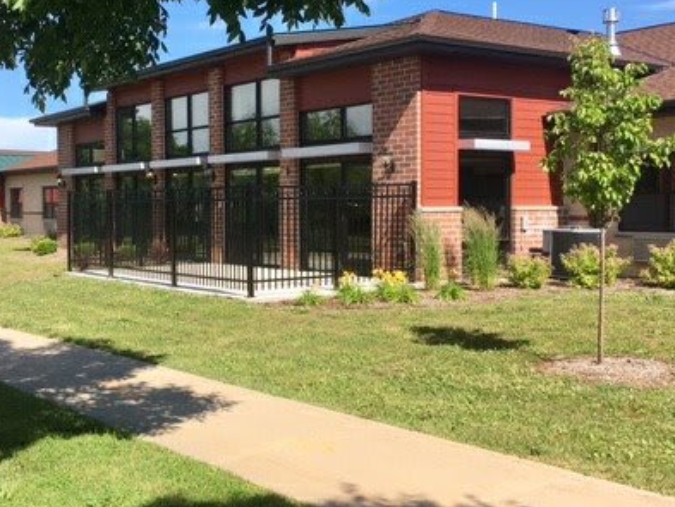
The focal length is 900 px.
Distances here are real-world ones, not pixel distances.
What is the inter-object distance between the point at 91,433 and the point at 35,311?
7663 mm

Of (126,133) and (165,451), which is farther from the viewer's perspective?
(126,133)

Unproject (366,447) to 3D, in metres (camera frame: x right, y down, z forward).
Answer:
(0.20, 1.35, 6.36)

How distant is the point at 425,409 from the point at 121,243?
13092 mm

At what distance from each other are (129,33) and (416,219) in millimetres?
9508

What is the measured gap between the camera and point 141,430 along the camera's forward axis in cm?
689

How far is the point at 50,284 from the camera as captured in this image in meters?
17.6

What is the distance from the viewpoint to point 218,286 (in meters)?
16.0

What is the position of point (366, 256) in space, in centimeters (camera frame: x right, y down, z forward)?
(54, 6, 1702)

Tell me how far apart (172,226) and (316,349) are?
24.1ft

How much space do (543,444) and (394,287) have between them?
727 cm

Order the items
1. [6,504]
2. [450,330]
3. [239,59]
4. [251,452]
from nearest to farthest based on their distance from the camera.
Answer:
[6,504] < [251,452] < [450,330] < [239,59]

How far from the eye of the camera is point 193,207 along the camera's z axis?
1728cm

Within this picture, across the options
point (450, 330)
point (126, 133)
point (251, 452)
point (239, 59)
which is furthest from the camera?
point (126, 133)

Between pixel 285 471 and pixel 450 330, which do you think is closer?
pixel 285 471

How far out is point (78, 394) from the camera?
8200 mm

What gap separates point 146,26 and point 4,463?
3127 millimetres

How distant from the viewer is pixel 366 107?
17.2 metres

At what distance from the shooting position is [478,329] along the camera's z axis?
1087 centimetres

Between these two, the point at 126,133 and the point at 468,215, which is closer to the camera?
the point at 468,215

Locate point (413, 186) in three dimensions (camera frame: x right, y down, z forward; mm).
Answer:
(1303, -1166, 15713)

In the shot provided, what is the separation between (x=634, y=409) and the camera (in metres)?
7.17

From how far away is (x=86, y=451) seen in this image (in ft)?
20.5
